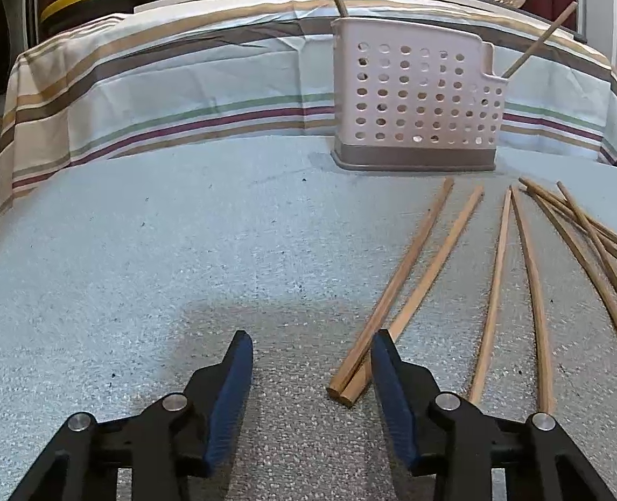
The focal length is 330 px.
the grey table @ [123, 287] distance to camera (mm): 172
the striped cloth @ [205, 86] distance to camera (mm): 451
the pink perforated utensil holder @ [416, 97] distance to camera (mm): 273
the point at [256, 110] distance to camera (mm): 476
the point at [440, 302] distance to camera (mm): 157
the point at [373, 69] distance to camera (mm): 259
